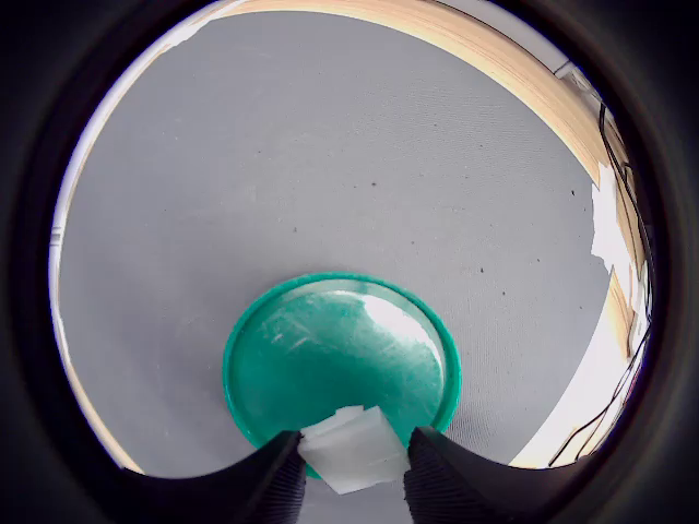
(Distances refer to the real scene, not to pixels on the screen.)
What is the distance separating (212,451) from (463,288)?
13.4 centimetres

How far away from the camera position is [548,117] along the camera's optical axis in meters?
0.10

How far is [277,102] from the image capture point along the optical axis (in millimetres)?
103

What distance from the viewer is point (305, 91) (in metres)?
0.10

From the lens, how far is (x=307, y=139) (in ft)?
0.34

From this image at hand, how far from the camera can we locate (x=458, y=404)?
0.10 m

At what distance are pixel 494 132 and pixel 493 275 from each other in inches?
2.41

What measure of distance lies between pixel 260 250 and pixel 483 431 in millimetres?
117

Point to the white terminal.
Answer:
(352, 445)

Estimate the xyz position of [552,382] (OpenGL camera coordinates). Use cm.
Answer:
(9.5, -5.4, -10.1)

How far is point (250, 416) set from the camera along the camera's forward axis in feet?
0.33

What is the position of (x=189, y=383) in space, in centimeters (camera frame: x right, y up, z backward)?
(-6.9, -4.8, -10.2)

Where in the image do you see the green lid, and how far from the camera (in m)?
(340, 349), 0.099 m

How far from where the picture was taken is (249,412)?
9.9 centimetres

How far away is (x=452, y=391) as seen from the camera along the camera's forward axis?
9.7cm

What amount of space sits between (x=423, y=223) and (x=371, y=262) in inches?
0.87
